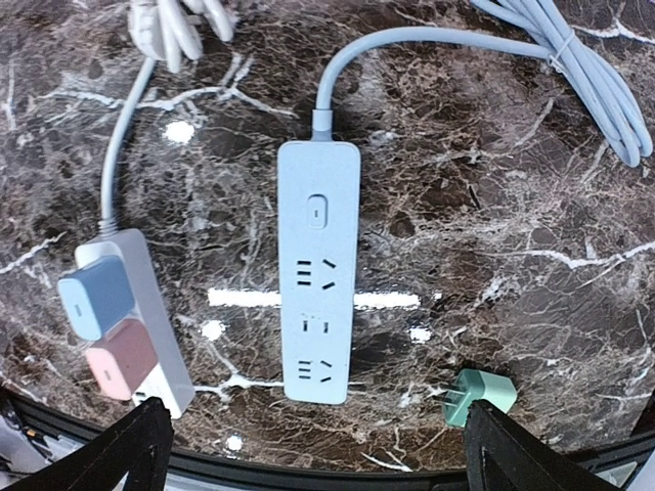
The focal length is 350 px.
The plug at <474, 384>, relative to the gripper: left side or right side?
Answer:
right
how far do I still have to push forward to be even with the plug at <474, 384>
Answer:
approx. 93 millimeters
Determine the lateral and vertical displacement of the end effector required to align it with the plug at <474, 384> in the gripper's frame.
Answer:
109 millimeters to the right / 94 millimeters down
